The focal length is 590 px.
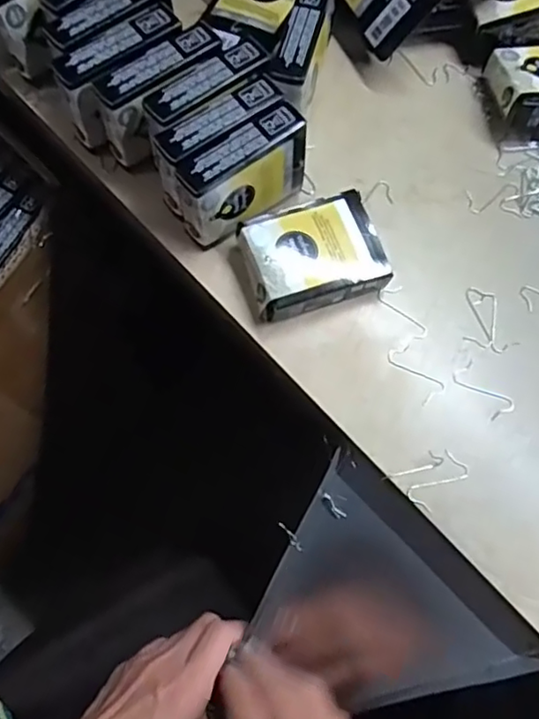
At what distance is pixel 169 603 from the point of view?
467mm

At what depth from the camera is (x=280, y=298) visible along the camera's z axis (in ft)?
1.027

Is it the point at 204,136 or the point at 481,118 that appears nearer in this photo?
the point at 204,136

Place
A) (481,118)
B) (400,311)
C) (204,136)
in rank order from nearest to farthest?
(204,136) → (400,311) → (481,118)

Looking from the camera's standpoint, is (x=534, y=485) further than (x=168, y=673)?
No

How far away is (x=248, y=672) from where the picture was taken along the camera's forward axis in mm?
342

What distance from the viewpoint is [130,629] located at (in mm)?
455

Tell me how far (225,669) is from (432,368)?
217mm

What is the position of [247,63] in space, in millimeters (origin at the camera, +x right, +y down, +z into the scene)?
(-12, -157, 316)

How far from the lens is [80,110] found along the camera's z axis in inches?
12.70

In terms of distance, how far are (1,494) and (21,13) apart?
1.377 ft

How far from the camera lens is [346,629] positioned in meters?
0.378

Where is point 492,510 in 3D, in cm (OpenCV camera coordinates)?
(11.7, 7.9, 31.0)

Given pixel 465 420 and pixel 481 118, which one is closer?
pixel 465 420

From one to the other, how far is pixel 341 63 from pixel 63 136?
18.5cm

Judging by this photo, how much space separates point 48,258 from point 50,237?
24 mm

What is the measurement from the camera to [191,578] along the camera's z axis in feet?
1.562

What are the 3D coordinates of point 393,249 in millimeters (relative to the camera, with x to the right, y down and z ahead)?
(74, -65, 352)

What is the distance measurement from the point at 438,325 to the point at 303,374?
0.277 ft

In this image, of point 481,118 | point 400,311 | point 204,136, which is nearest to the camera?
point 204,136

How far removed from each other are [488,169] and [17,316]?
0.333m

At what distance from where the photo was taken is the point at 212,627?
14.63 inches

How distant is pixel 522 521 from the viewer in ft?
1.015
